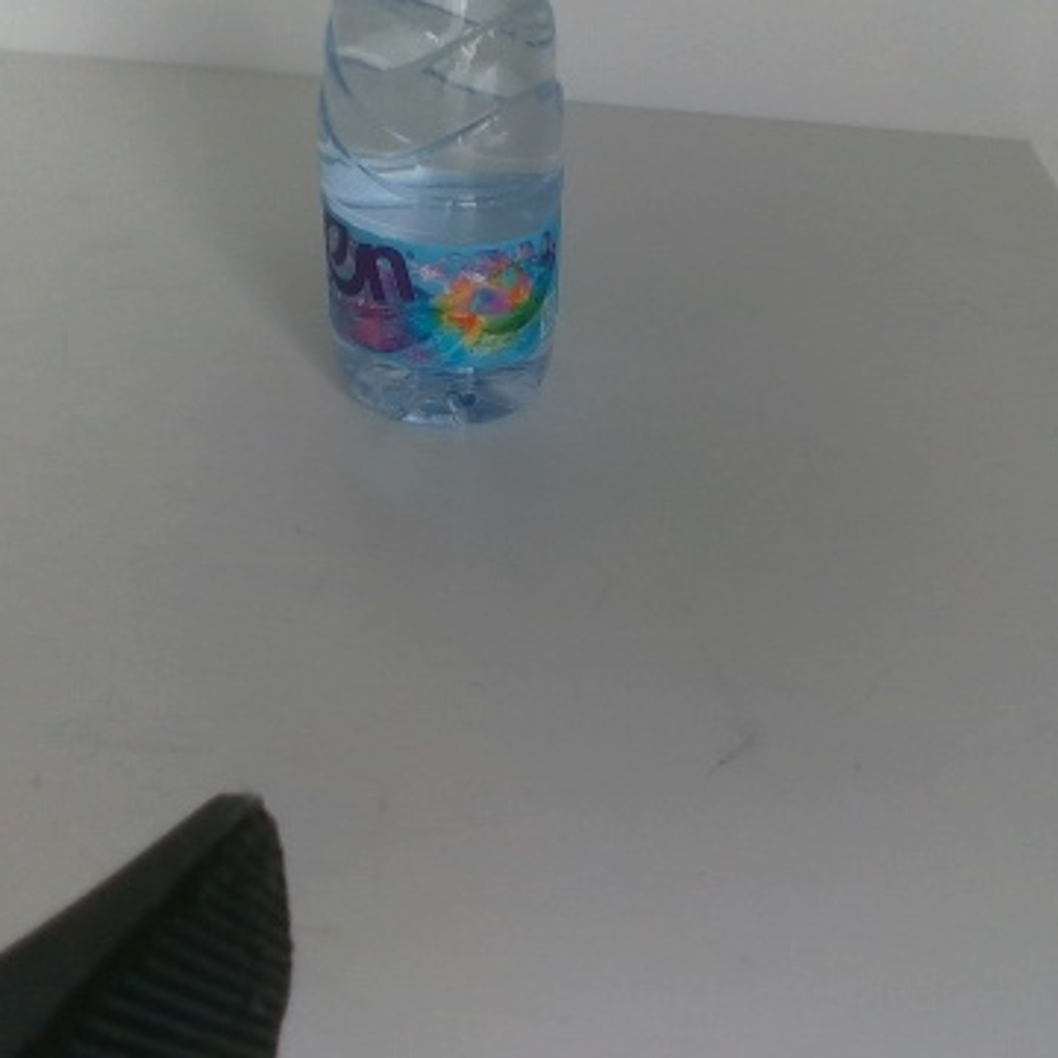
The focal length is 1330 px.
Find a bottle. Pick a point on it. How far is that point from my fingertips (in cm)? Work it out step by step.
Where the fingertips would meet: pixel (689, 893), depth ≈ 11.9 cm
Bottle: pixel (439, 98), depth ≈ 32.5 cm
Forward = object depth − fingertip depth = 32.5 − 11.9 = 20.6 cm
Right of the fingertips ≈ -4.8 cm
Down from the fingertips ≈ -13.9 cm
Straight-line distance = √(forward² + right² + down²) = √(20.6² + (-4.8)² + (-13.9)²) = 25.3 cm
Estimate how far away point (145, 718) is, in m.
0.284
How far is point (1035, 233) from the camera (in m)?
0.534
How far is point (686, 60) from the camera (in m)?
0.578
